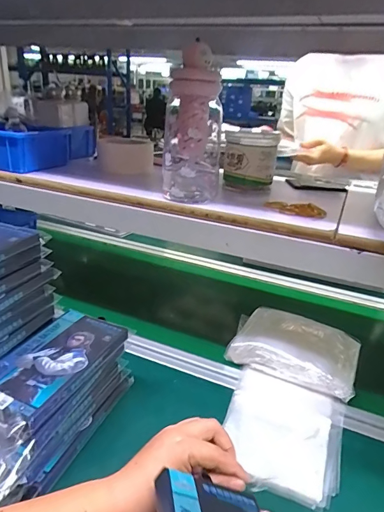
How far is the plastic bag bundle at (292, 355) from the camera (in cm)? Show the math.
Edge pixels: (227, 345), (354, 389)
Physical size ≈ 20.6 cm
Size in the image = sqrt((354 - 227)^2 + (389 - 345)^2) = 134 px
Focal length ≈ 380 px
Distance from the camera = focal length * physical size / size in the image = 380 * 20.6 / 134 = 58.4 cm
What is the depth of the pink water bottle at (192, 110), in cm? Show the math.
Edge pixels: (198, 38), (187, 202)
Physical size ≈ 21.8 cm
Size in the image = sqrt((198 - 187)^2 + (202 - 38)^2) = 164 px
Distance from the camera = focal length * physical size / size in the image = 380 * 21.8 / 164 = 50.5 cm
